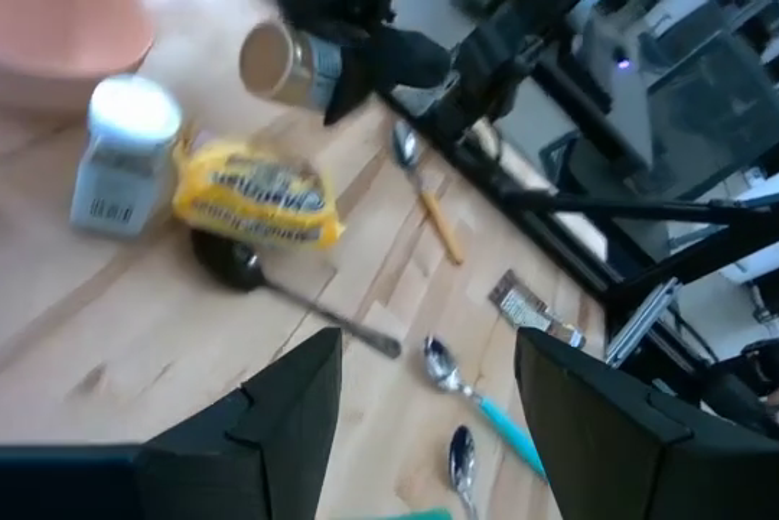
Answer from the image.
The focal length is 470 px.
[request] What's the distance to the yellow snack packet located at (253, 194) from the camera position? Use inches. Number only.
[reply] 14
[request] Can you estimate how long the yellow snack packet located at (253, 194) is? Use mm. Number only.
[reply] 116
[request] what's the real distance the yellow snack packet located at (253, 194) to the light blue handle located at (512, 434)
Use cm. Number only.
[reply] 32
